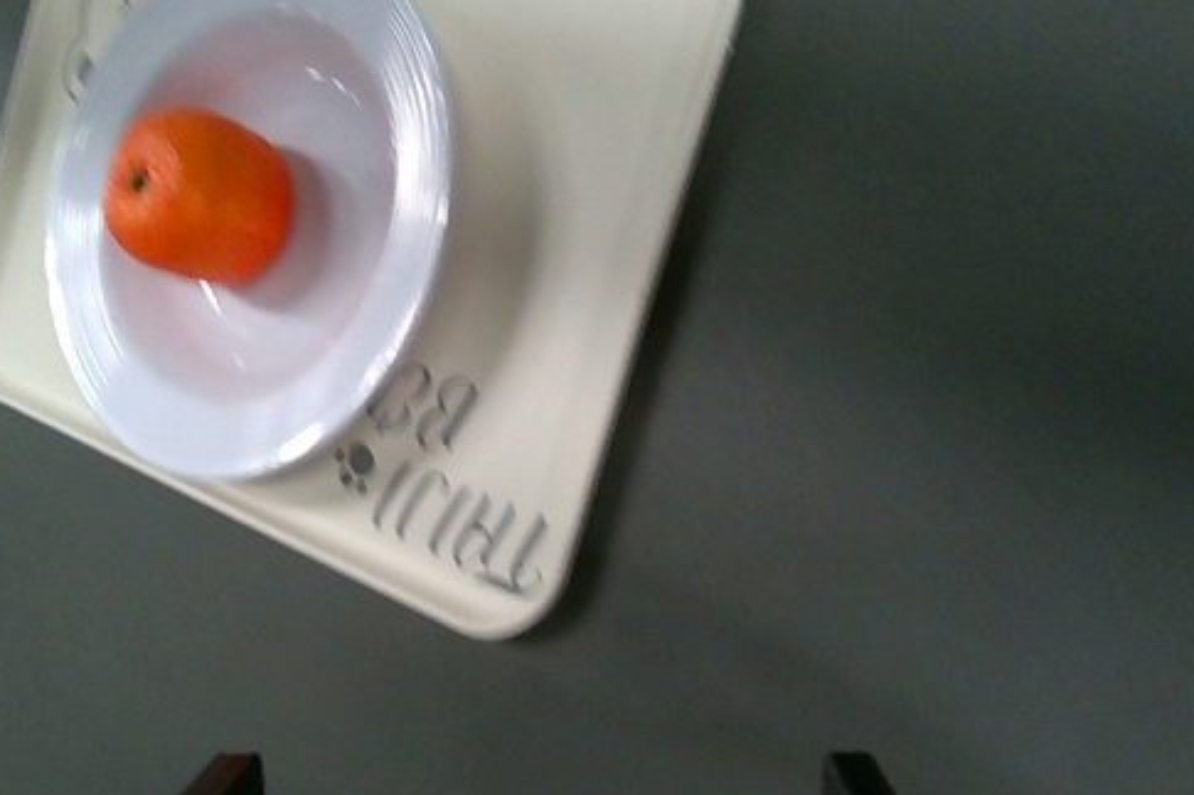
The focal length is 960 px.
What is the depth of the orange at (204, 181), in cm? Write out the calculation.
Real span: about 6.5 cm
Edge pixels: (175, 272), (226, 118)
Span in the image = sqrt((226 - 175)^2 + (272 - 118)^2) = 162 px
Distance from the camera = focal length * real span / span in the image = 960 * 6.5 / 162 = 38.5 cm
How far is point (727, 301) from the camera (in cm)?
32.1
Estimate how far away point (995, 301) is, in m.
0.284
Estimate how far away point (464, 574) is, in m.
0.359
